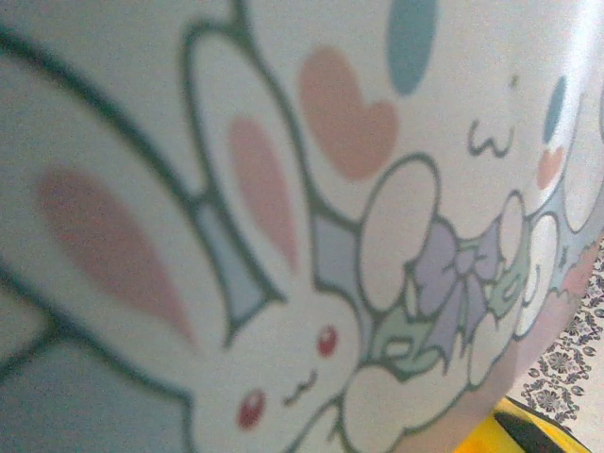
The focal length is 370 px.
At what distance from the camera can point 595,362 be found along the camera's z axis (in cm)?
53.3

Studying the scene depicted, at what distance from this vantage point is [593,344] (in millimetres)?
541

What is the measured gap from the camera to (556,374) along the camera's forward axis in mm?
552

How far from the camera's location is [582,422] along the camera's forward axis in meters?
0.52

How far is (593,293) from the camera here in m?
0.56

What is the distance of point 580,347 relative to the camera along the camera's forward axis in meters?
0.55
